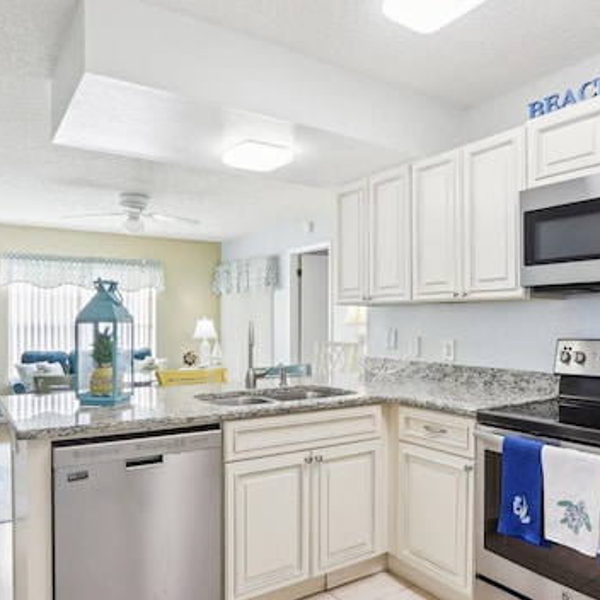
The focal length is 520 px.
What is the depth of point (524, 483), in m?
1.815
